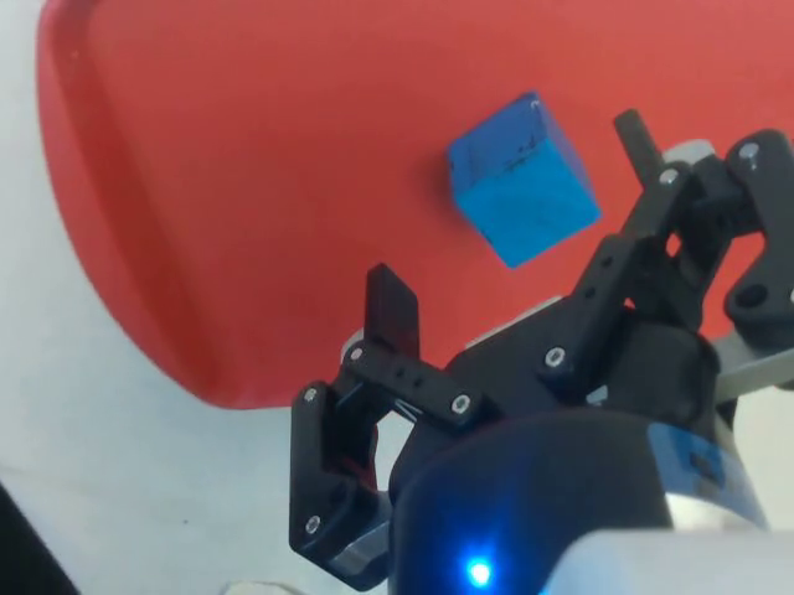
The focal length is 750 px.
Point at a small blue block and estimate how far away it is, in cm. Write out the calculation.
Pixel: (522, 189)
Edges: (481, 124), (557, 242)
Size in the image = sqrt((557 - 481)**2 + (242 - 124)**2) = 140 px
Actual size ~ 6.5 cm
Distance from the camera = focal length * actual size / size in the image = 750 * 6.5 / 140 = 34.8 cm
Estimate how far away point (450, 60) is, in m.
0.334
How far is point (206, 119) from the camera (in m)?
0.354
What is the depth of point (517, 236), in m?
0.338
